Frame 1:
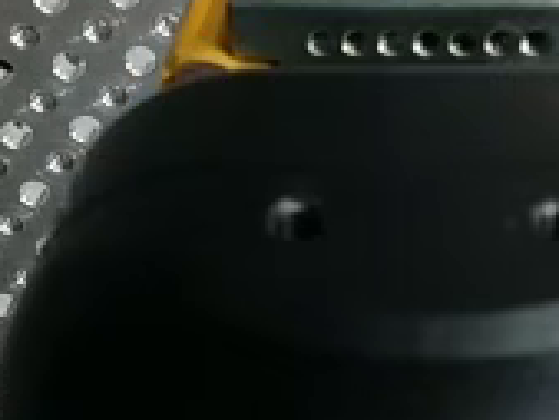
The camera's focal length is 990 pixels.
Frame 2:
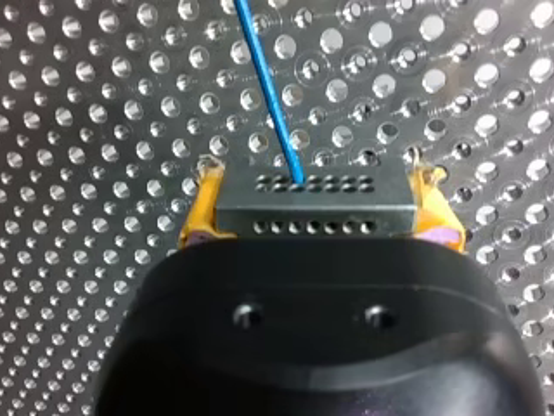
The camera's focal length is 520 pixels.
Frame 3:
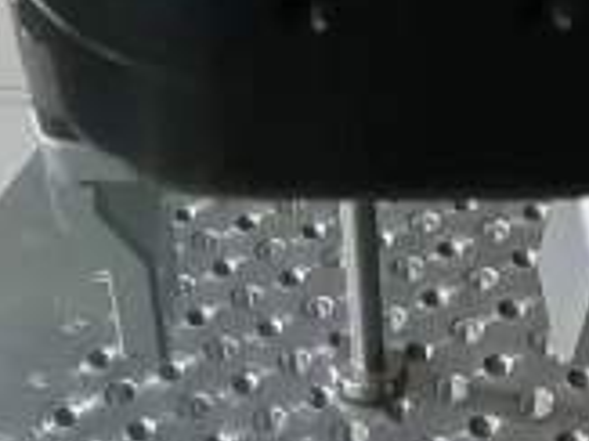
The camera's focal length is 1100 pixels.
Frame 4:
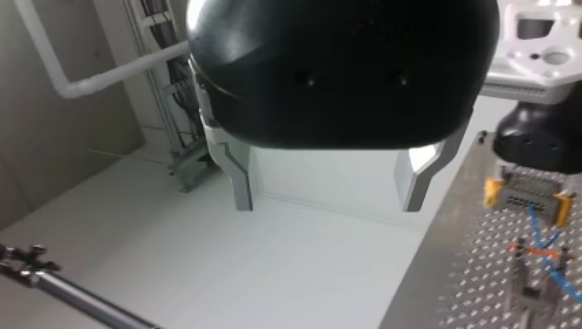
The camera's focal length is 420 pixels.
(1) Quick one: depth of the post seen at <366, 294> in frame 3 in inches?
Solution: Looks like 9.9 inches.
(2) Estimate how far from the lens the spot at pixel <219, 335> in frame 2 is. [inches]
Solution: The spot at pixel <219, 335> in frame 2 sits about 2.9 inches away.
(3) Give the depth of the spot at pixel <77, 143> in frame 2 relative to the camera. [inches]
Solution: 10.7 inches.
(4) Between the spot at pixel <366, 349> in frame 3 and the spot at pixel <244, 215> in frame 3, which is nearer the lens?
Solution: The nearer one is the spot at pixel <366, 349> in frame 3.
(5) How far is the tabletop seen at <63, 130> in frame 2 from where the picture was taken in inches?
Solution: About 10.7 inches.
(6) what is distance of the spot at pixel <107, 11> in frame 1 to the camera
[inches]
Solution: Depth: 10.6 inches.
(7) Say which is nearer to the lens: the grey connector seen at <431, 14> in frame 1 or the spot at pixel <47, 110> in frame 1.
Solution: It's the grey connector seen at <431, 14> in frame 1.
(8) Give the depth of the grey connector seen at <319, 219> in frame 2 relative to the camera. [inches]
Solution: Approximately 4.6 inches.
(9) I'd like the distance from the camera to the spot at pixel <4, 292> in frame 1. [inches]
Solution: Around 12.1 inches.
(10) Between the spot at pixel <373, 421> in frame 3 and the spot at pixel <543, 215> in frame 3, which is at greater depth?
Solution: I'd go with the spot at pixel <543, 215> in frame 3.
